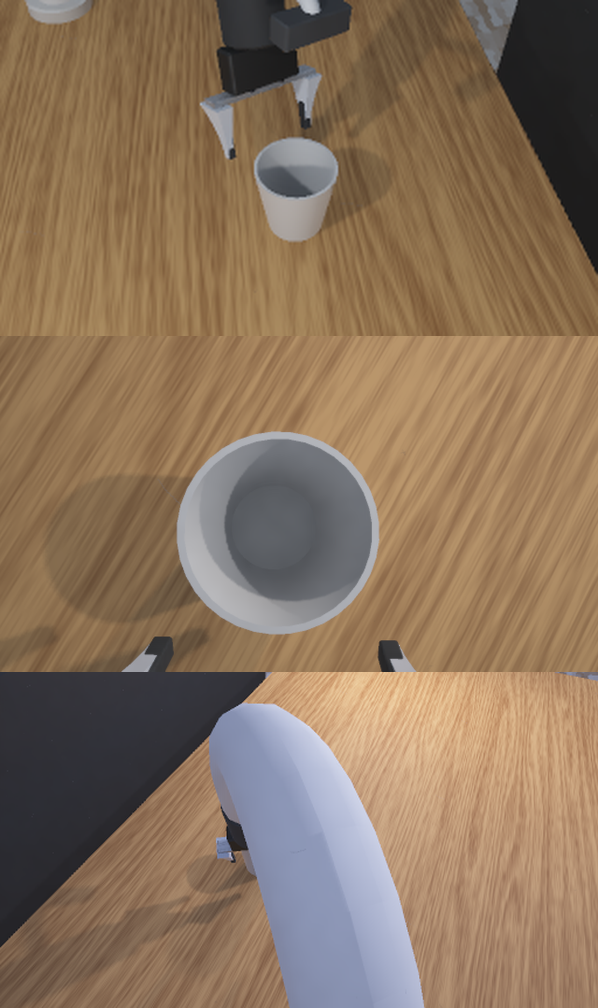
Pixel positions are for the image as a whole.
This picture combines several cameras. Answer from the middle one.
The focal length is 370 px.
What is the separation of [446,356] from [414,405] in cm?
4.0

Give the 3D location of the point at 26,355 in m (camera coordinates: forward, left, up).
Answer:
(0.221, 0.161, 0.088)

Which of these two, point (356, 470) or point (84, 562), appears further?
point (84, 562)

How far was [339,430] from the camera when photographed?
0.780 ft

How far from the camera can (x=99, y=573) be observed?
0.722ft

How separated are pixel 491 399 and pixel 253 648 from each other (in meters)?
0.223

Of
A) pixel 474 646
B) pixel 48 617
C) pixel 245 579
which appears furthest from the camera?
pixel 474 646

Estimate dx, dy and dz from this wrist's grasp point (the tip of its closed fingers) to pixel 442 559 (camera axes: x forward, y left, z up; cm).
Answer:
(8.8, -10.2, 2.3)

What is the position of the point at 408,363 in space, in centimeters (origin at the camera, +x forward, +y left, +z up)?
(24.4, -7.2, 9.2)

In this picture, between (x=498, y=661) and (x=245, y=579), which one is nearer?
(x=245, y=579)

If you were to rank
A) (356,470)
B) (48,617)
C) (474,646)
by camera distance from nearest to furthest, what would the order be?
(356,470)
(48,617)
(474,646)

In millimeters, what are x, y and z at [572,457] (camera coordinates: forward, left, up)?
(253, -185, 31)

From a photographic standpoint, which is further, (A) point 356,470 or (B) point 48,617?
(B) point 48,617

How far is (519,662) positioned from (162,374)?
292 millimetres

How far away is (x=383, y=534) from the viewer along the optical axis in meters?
0.238

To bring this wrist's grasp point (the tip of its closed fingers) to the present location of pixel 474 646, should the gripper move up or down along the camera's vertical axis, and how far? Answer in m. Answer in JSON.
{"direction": "down", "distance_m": 0.033}

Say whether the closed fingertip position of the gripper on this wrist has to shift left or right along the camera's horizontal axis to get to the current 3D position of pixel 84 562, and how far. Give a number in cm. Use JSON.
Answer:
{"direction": "left", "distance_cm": 11.6}

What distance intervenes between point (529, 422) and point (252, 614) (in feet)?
0.730

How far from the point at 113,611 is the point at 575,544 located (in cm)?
29.9

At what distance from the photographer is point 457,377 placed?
9.73 inches

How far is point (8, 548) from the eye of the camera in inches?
8.49

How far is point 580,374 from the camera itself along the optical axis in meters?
0.256

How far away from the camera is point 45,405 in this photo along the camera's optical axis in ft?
0.724

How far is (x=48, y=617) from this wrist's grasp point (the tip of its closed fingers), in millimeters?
150

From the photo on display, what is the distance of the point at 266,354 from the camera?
0.235m

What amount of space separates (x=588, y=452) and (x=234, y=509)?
0.789 ft

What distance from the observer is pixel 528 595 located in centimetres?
24.6
